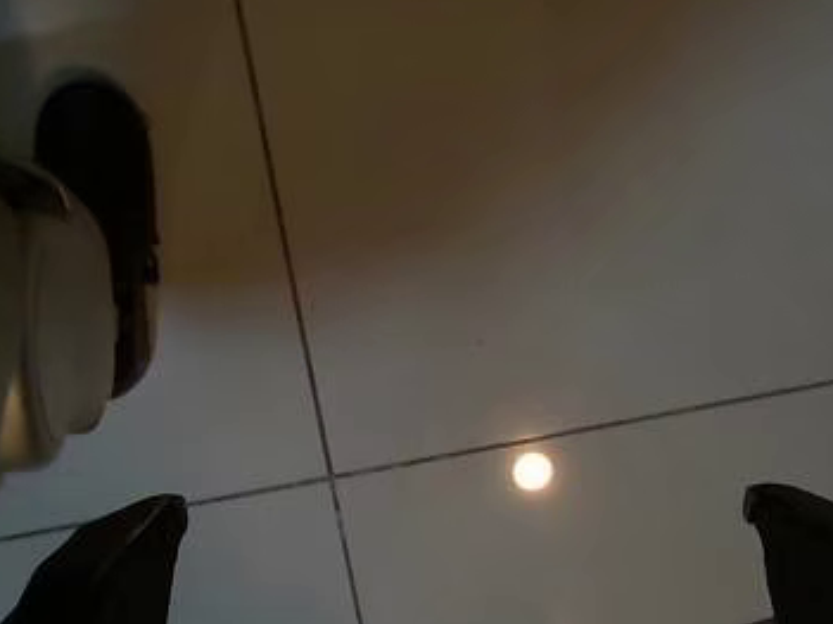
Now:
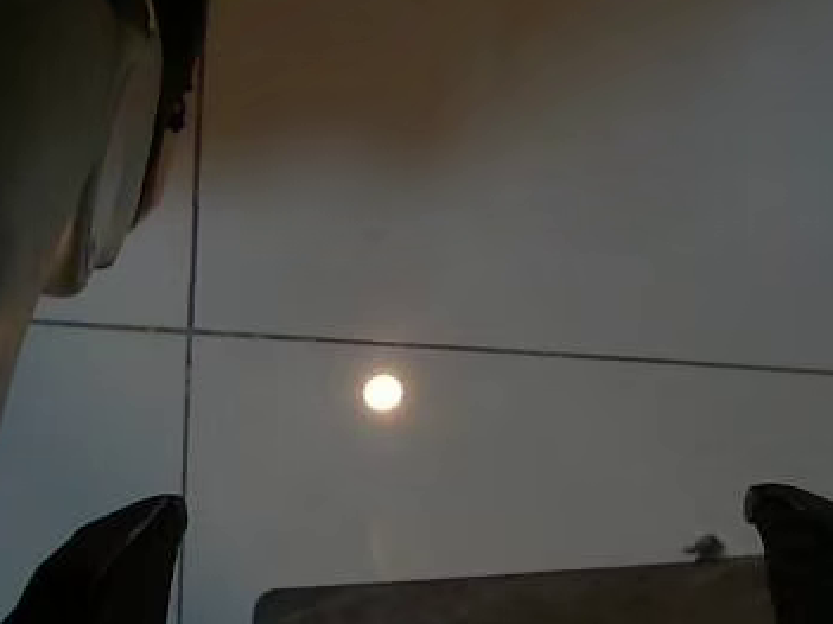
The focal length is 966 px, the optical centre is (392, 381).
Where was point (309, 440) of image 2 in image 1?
[470, 551]
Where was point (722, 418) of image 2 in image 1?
out of view
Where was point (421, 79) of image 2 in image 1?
[491, 183]
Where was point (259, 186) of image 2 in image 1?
[364, 323]
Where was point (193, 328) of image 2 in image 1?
[333, 473]
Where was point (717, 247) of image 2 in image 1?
[829, 260]
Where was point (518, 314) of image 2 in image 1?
[644, 378]
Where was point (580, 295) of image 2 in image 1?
[701, 343]
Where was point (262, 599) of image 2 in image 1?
out of view
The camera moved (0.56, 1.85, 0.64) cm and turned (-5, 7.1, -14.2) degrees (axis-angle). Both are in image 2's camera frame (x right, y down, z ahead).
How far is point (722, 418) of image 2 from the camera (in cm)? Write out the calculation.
Match in image 1: out of view, so can't triangulate
Estimated depth ≈ 70.6 cm
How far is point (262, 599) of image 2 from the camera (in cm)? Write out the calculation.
Match in image 1: out of view, so can't triangulate
Estimated depth ≈ 71.9 cm
